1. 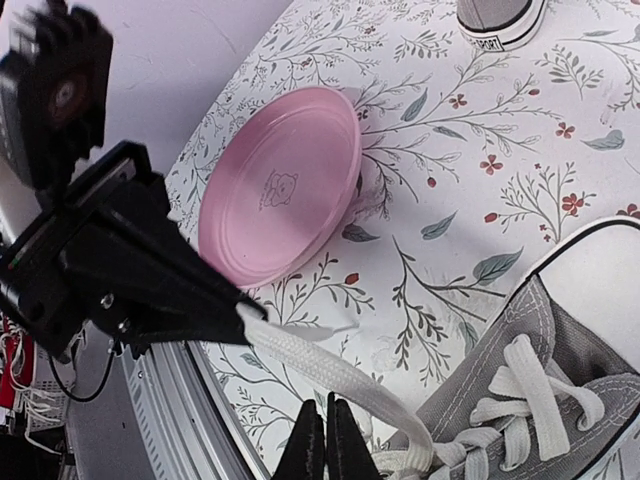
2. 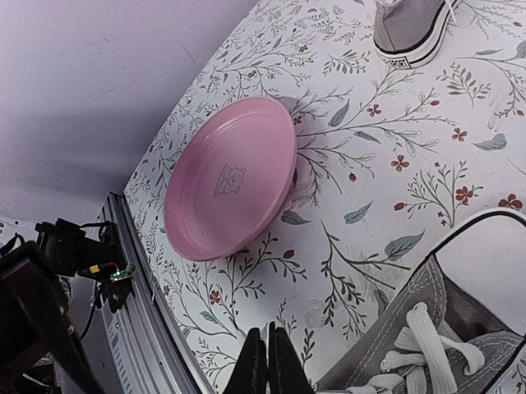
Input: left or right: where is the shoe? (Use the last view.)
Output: Right
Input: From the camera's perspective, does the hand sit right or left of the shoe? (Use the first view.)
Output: Left
